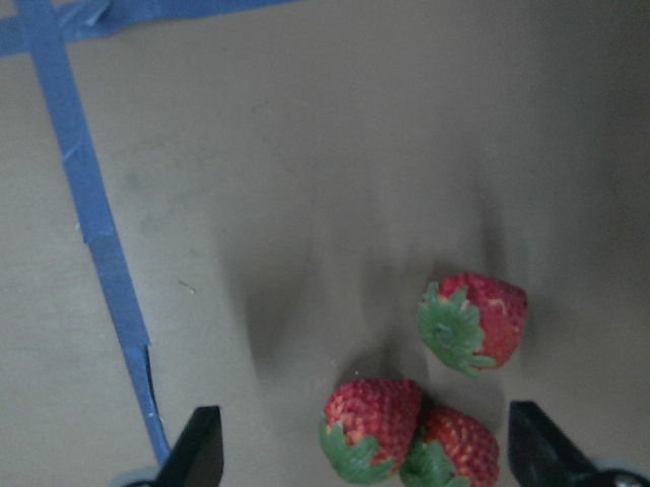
[INFO] farther from lens, pixel (624,393) or pixel (374,401): pixel (624,393)
[INFO] farther from lens, pixel (260,466) or pixel (343,403): pixel (260,466)
[INFO] depth reading for pixel (209,302): 16 cm
[INFO] camera depth of pixel (412,271): 16 cm
[INFO] pixel (534,96) distance from viewpoint: 15 cm
[INFO] pixel (534,96) ↔ pixel (260,466) distance: 16 cm
[INFO] Distance (pixel (412,271), pixel (374,401)): 4 cm
